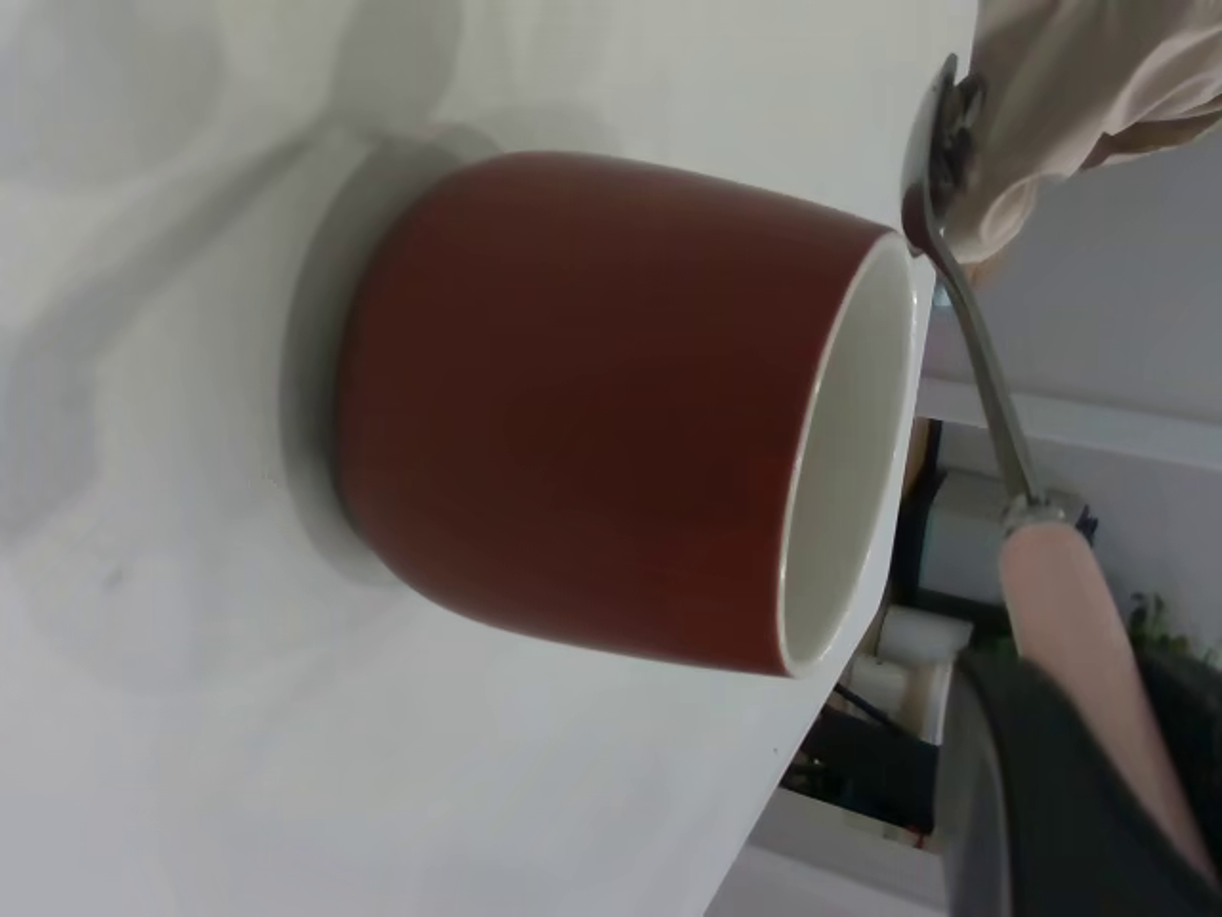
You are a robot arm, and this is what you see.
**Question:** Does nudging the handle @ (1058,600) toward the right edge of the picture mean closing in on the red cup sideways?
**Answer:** No.

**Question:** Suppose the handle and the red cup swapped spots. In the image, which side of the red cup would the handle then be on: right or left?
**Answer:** Left.

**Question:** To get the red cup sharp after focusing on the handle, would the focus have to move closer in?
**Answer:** No.

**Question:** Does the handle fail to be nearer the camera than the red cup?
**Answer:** No.

